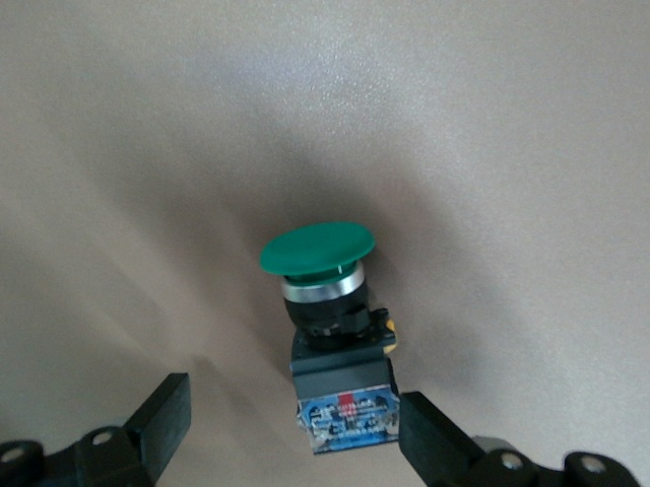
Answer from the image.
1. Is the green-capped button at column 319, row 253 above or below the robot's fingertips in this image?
The green-capped button at column 319, row 253 appears above the robot's fingertips in the image.
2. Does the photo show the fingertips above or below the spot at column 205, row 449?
In the photo, the fingertips are above the spot at column 205, row 449.
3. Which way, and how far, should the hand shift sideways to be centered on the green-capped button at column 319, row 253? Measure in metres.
Roughly 0.008 m right.
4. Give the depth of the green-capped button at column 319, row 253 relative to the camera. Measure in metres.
The depth is 0.131 m.
